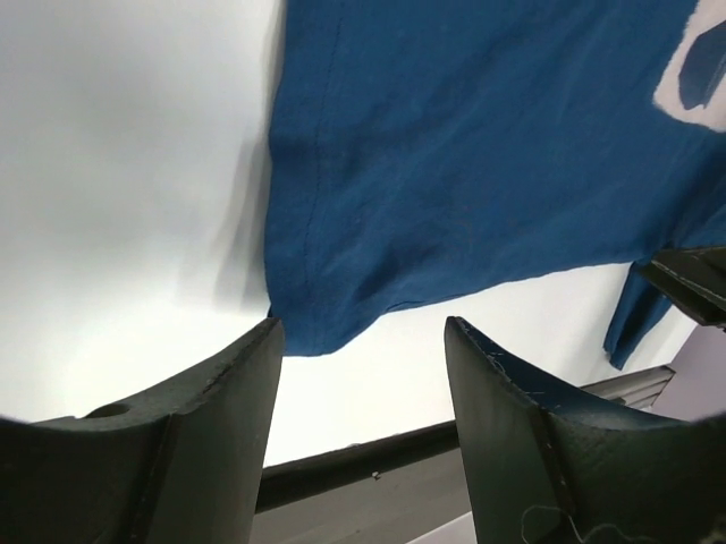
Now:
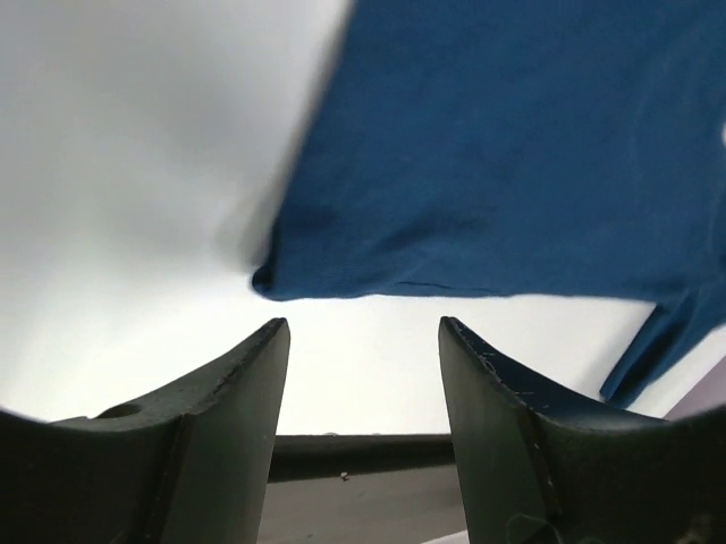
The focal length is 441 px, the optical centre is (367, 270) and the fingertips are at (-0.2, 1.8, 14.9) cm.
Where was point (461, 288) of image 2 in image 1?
[432, 299]
